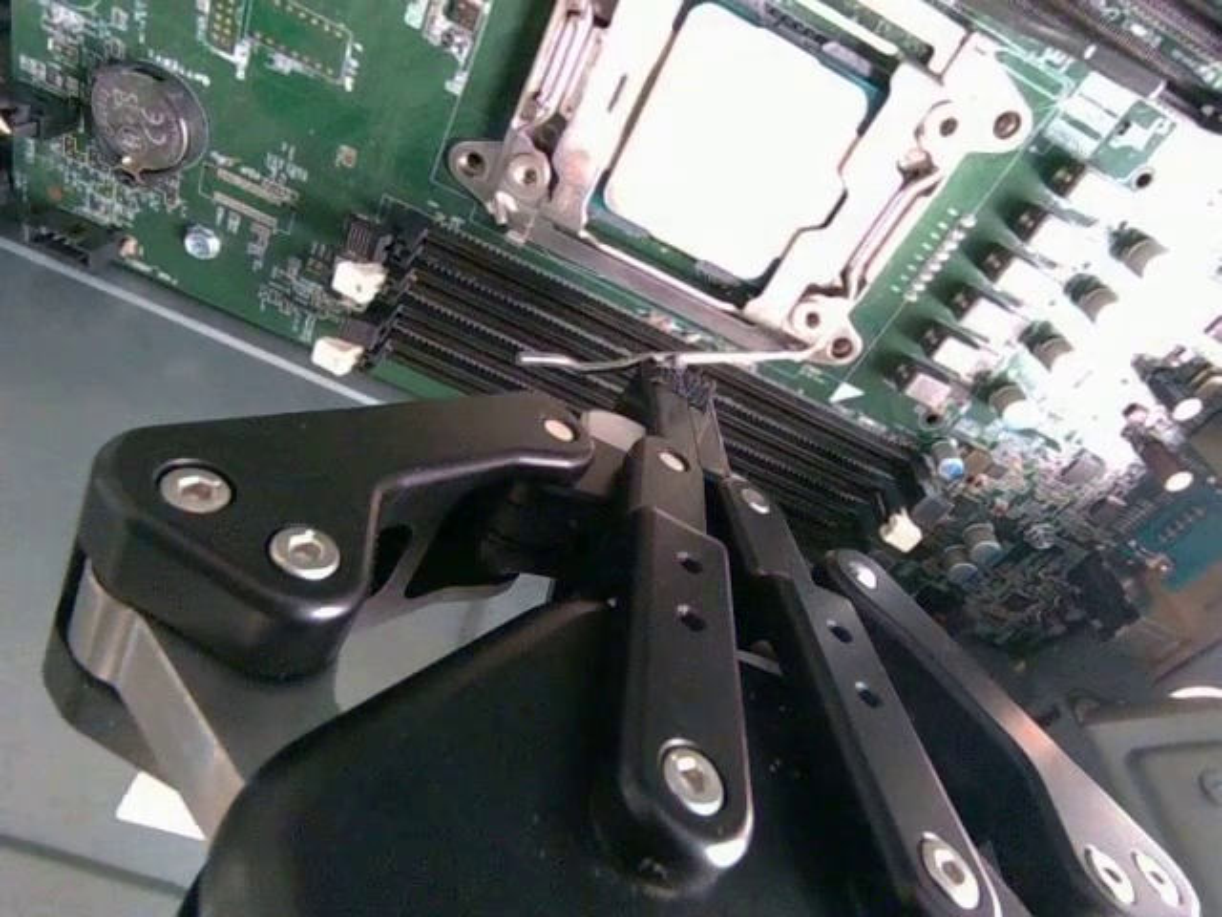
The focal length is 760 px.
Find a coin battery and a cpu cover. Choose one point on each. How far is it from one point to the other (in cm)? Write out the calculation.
Coin battery: at (134, 115), depth ≈ 15.7 cm
Cpu cover: at (573, 115), depth ≈ 14.9 cm
Offset in the image plane ≈ 9.3 cm
Depth offset = 15.7 − 14.9 = 0.8 cm
Distance = √(offset in the image plane² + depth offset²) = √(9.3² + 0.8²) = 9.3 cm
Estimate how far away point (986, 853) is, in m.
0.086
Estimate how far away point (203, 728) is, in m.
0.064
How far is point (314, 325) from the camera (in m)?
0.189
